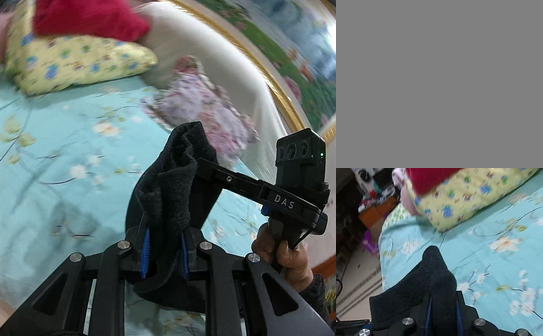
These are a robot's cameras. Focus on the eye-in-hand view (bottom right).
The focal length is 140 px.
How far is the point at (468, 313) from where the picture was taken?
About 8.6 centimetres.
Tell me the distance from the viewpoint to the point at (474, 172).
About 39.0 centimetres.
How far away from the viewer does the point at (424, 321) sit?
About 7.9 centimetres.
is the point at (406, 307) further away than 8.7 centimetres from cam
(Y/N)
Y.
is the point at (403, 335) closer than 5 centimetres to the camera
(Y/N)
N.
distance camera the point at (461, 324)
About 7.7 centimetres.
